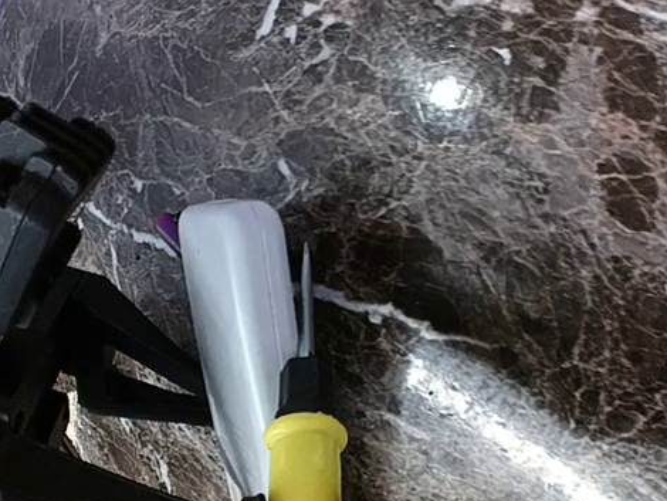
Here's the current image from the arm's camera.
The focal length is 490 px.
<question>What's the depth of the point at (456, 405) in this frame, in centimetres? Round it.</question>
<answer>13</answer>
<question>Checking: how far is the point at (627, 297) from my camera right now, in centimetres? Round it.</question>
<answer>10</answer>
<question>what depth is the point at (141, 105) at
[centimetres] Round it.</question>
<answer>21</answer>
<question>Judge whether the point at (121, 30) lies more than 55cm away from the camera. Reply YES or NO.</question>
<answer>NO.</answer>
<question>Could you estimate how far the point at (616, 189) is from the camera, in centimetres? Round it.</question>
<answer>10</answer>
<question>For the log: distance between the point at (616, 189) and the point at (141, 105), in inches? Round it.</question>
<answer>8</answer>
